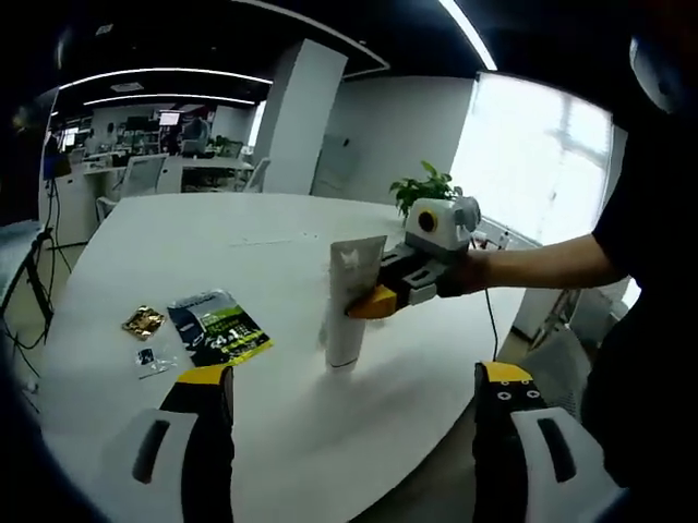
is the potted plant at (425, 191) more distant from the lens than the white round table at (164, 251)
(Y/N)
Y
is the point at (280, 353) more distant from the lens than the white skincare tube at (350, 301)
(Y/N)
Y
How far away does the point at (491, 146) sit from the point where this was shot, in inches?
Around 78.1 in.
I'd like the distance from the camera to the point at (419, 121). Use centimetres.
I'd say 253.0 cm.
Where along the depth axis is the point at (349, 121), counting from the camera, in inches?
The point at (349, 121) sits about 132.2 in away.
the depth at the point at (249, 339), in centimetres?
I'd say 29.1 cm.
